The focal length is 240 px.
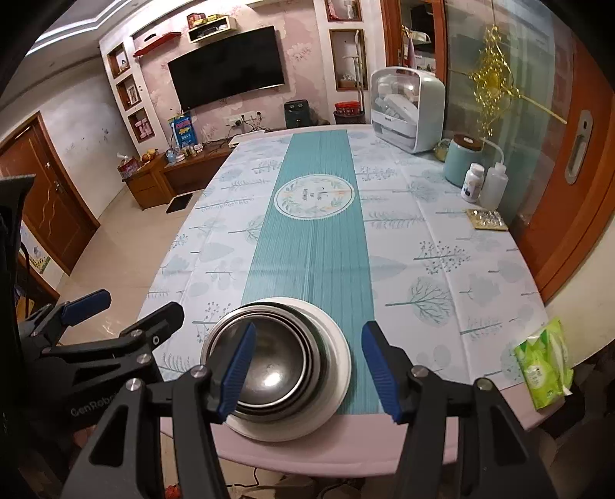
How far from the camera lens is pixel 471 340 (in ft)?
0.984

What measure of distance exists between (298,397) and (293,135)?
0.960m

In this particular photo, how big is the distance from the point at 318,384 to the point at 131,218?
2.941 meters

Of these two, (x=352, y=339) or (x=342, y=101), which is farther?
(x=342, y=101)

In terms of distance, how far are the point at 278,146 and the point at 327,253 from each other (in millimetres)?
592

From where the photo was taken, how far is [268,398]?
225 mm

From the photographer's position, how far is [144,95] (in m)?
1.513

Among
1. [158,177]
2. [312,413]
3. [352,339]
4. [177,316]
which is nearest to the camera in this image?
[177,316]

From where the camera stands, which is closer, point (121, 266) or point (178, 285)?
point (178, 285)

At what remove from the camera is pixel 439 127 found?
2.009ft

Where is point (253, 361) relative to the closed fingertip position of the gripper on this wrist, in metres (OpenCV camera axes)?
(-0.067, 0.079, 0.128)

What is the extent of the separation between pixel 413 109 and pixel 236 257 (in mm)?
715

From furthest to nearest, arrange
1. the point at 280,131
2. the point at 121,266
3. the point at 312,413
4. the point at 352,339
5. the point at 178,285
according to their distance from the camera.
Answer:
1. the point at 121,266
2. the point at 280,131
3. the point at 178,285
4. the point at 352,339
5. the point at 312,413

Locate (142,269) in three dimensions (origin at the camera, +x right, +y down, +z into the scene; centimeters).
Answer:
(-140.0, 3.9, 161.2)

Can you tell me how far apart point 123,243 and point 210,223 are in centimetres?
215.6

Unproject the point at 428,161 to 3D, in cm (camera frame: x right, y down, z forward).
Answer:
(39.3, -33.8, 64.8)

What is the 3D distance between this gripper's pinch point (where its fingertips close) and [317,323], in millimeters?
226

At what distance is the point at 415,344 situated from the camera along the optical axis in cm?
31.8

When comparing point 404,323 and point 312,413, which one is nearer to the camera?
point 312,413

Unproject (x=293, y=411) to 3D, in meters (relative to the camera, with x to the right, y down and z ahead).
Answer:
(-0.019, 0.170, 0.234)

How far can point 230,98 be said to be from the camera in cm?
177.8

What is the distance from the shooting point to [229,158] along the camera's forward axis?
32.92 inches

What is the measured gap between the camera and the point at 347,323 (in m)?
0.359

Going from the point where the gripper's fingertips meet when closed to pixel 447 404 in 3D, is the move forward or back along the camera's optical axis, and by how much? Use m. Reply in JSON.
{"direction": "back", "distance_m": 0.069}

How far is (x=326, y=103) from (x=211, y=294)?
209.7 centimetres

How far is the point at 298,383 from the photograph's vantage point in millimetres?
234

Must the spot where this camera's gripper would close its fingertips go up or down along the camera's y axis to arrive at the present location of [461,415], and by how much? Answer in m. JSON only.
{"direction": "down", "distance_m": 0.019}
